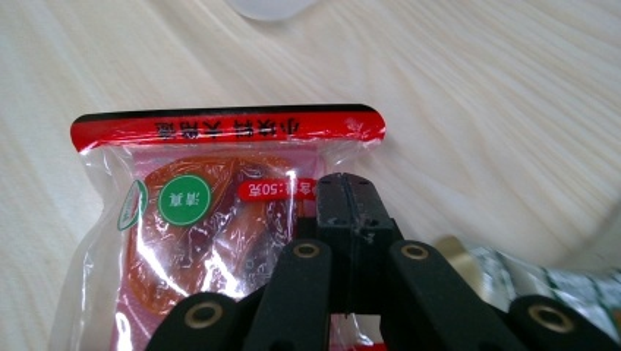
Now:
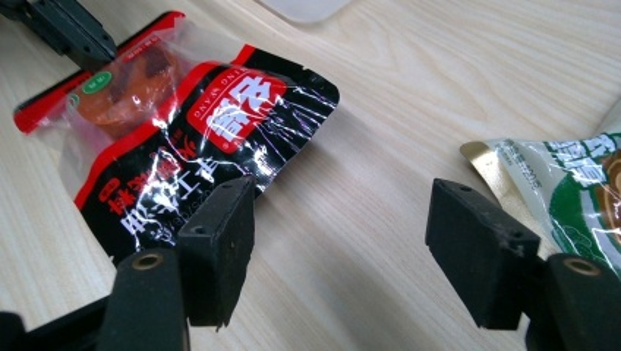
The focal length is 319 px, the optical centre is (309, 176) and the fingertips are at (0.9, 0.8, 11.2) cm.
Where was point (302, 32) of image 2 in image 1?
[256, 32]
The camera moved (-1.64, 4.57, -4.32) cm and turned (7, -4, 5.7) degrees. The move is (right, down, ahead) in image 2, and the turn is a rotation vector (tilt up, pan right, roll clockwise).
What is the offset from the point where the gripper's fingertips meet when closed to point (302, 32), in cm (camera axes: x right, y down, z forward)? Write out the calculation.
Same point in image 1: (256, 32)
Lens distortion: small
With the camera's turn undone = (256, 32) rotated by (-7, 4, -5.7) degrees = (269, 82)
Parallax in y = 82 - 32 = 50 px
Pixels from centre = 82 - 176 = -94 px
Depth = (focal length · move down - pixels from centre · move ahead) / parallax = (319 · 4.57 - (-94) · (-4.32)) / 50 = (1457.83 - 406.08) / 50 = 1051.75 / 50 = 21.0 cm
Right of the camera = (x - centre x) · depth / focal length = (302 - 309) · 21.0 / 319 = -0.5 cm
Down from the camera = (y - centre y) · depth / focal length = (32 - 176) · 21.0 / 319 = -9.5 cm
Offset = (right, down, depth) - fingertips = (-0.5, -9.5, 21.0) - (0.9, 0.8, 11.2) = (-1.4, -10.3, 9.8) cm
Is that point where the fingertips would close? no
